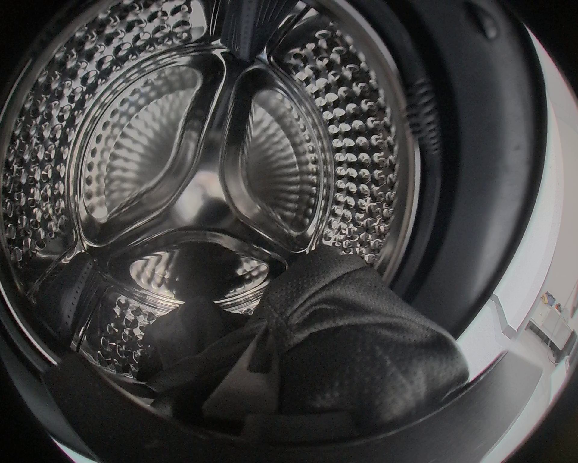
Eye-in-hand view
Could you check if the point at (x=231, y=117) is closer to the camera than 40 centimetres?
yes
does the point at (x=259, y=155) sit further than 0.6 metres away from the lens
no
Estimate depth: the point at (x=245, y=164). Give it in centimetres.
about 22.5 centimetres
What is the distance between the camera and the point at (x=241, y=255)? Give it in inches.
about 11.5 inches
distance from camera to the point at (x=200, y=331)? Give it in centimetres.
about 15.3 centimetres
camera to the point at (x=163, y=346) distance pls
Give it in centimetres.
about 12.0 centimetres
